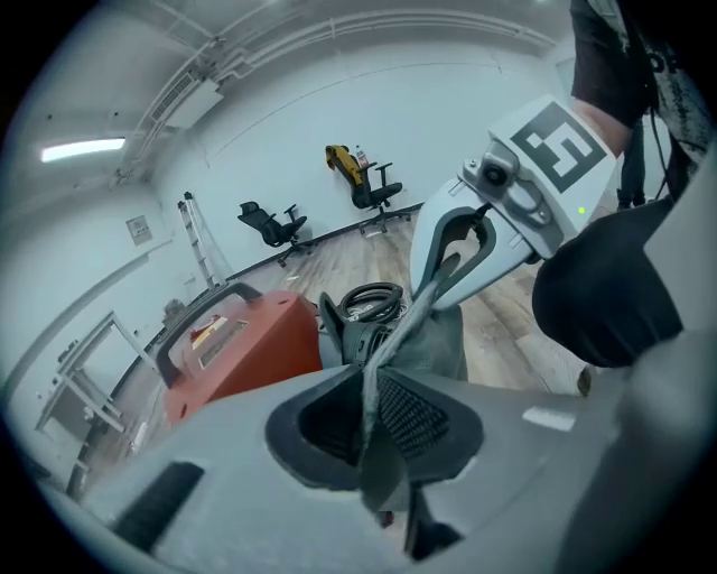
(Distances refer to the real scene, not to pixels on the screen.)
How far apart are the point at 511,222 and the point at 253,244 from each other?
3315mm

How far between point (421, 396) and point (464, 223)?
15.7 centimetres

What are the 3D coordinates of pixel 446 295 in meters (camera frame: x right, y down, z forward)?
(0.075, 0.009, 0.136)

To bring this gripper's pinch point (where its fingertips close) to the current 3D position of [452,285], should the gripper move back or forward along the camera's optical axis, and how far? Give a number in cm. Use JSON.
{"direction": "forward", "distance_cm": 2.6}

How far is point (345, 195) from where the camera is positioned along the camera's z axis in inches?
94.82

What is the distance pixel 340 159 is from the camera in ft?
6.31

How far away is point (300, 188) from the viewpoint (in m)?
2.35

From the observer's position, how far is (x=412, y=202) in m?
2.46

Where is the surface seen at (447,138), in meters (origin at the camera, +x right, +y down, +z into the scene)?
(1.371, -2.292, 1.972)

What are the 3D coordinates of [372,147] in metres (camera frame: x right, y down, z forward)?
(0.188, -2.035, 2.096)

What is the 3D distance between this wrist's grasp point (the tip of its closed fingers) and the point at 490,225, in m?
0.15

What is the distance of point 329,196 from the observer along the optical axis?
2411 mm

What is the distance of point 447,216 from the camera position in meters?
0.14

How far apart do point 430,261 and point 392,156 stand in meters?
2.80

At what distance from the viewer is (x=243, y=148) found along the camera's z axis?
6.564 ft

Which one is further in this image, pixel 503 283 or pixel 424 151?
pixel 424 151

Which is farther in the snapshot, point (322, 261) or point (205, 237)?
point (205, 237)

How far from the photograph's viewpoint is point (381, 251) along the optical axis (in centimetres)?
144.5

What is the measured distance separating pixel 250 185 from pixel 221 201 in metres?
0.68

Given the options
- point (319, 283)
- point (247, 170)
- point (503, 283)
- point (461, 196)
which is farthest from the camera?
point (247, 170)

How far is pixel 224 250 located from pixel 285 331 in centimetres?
366.2

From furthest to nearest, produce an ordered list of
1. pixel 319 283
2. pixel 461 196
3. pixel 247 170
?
1. pixel 247 170
2. pixel 319 283
3. pixel 461 196

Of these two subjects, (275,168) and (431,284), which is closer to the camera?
(431,284)

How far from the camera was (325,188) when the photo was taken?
2359 mm

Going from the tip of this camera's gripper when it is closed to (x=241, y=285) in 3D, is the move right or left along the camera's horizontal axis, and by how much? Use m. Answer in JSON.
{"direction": "left", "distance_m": 0.153}

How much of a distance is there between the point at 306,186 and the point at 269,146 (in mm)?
947

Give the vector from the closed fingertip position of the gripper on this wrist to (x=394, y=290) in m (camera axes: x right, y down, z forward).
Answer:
(0.147, -0.026, 0.626)
